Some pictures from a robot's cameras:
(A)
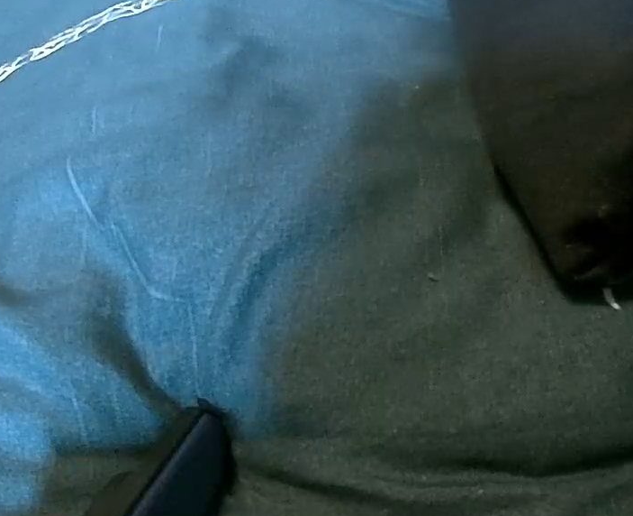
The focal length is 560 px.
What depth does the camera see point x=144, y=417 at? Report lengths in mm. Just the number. 111
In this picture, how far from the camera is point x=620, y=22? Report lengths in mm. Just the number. 98
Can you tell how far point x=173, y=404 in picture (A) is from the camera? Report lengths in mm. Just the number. 112
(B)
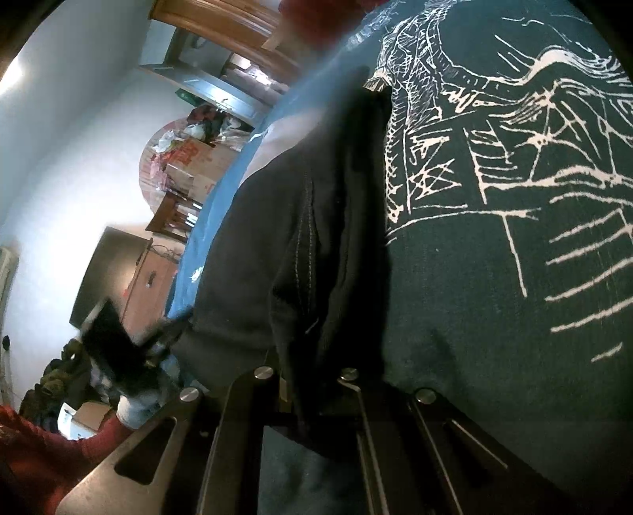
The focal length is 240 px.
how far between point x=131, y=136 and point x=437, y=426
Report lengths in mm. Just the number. 2828
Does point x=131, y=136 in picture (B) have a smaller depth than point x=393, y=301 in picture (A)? nope
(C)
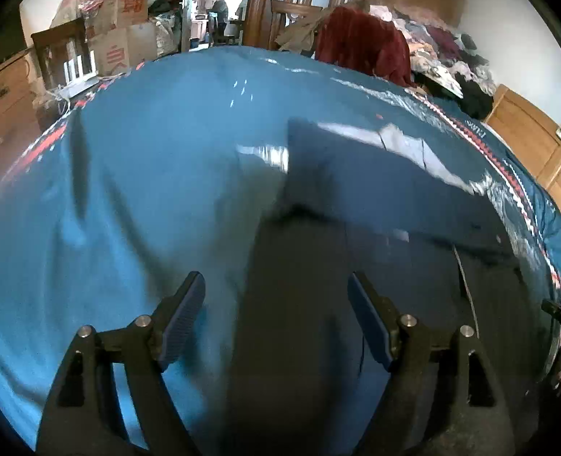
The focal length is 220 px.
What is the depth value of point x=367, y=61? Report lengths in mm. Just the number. 1071
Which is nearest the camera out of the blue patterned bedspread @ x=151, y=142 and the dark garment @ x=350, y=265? dark garment
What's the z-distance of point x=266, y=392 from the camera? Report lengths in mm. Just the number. 108
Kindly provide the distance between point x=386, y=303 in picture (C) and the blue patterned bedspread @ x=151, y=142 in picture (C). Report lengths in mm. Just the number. 282
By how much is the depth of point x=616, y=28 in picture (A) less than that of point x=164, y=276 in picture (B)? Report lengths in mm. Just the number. 1347
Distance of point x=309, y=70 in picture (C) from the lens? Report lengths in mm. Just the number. 645
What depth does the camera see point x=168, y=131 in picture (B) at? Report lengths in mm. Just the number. 1712
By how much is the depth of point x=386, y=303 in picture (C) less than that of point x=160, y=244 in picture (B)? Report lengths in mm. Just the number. 1631
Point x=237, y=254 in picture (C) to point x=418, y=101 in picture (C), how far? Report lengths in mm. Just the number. 1188
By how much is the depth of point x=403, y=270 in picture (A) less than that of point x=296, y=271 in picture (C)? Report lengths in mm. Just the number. 55
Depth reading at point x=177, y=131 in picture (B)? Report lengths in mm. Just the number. 1753
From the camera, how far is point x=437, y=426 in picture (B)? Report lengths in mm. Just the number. 66
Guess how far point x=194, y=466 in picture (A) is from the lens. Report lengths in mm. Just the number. 93
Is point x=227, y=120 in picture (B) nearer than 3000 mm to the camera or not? yep
